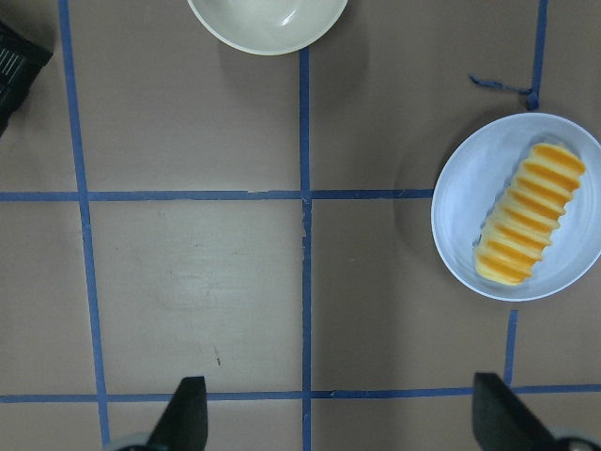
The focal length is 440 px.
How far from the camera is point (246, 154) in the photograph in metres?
0.466

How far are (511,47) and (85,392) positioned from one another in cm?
61.1

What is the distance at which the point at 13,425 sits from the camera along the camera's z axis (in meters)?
0.520

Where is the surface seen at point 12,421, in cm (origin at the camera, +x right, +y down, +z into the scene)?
(-34.8, 23.3, 51.9)

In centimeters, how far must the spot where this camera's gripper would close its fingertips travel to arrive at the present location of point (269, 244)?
33.1

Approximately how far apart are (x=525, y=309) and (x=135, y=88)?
0.499 metres

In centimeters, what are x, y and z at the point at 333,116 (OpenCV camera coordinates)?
(3.3, -11.7, 46.0)

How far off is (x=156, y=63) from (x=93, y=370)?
355mm

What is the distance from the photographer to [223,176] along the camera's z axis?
0.469 metres

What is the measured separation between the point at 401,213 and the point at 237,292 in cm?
20.5

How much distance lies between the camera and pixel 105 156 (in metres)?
0.463

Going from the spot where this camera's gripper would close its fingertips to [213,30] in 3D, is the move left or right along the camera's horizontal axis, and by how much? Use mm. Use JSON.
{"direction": "left", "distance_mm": 90}

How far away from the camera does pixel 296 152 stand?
0.467 meters

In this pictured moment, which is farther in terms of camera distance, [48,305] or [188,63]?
[48,305]

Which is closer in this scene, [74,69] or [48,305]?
[74,69]

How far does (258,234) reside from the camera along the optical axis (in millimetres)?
482

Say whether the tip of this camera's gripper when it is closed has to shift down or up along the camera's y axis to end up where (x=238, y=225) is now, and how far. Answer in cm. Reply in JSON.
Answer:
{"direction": "up", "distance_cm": 5.9}

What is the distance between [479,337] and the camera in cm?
51.4

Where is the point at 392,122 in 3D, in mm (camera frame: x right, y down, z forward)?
(96, -111, 463)

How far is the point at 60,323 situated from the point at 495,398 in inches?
19.73

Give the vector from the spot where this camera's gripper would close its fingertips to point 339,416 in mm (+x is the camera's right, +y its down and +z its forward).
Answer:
(32, 172, 367)

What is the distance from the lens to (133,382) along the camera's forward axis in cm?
51.3

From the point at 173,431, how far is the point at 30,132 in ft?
1.485

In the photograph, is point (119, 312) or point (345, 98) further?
point (119, 312)

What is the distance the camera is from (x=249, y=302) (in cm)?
49.7
